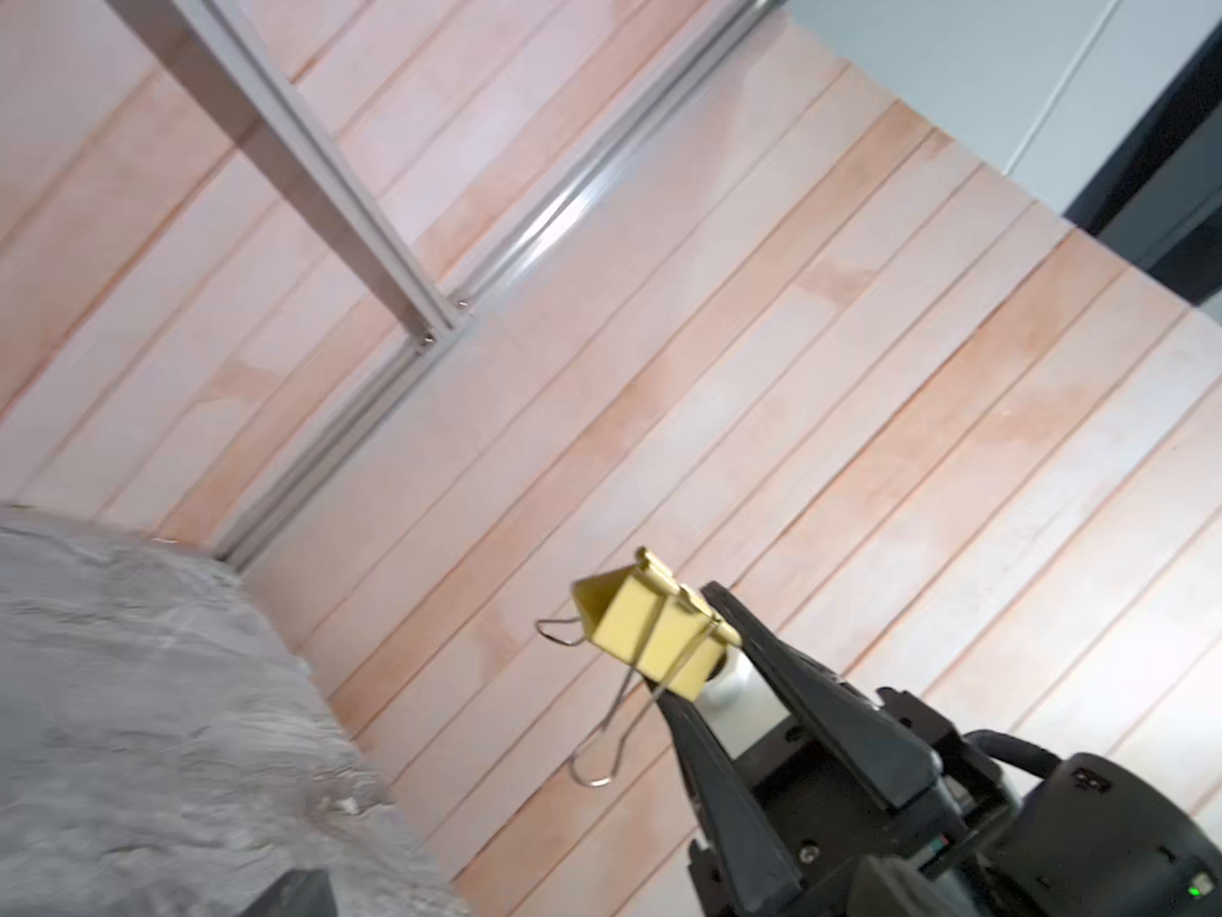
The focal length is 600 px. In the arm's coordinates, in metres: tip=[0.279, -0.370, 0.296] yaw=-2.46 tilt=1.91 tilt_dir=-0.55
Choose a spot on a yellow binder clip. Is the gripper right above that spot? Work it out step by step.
Yellow binder clip: pixel (646, 616)
Where the gripper would land: below the picture
Gap right in the picture ~ -0.012 m
Gap up in the picture ~ 0.066 m
Picture right, in the arm's axes = (cos(yaw), sin(yaw)) = (cos(-2.46), sin(-2.46)) = (-0.777, -0.630)
Picture up, in the arm's axes = (-sin(yaw), cos(yaw)) = (0.630, -0.777)
Move = gap right * picture right + gap up * picture up = -0.012 * (-0.777, -0.630) + 0.066 * (0.630, -0.777) = (0.051, -0.044) m
Target = tip + move = (0.279, -0.370) + (0.051, -0.044) = (0.330, -0.414) m
Distance to move = sqrt(0.051**2 + (-0.044)**2) = 0.067 m
Lined up (within 0.02 m)? 0.067 >= 0.02, so no
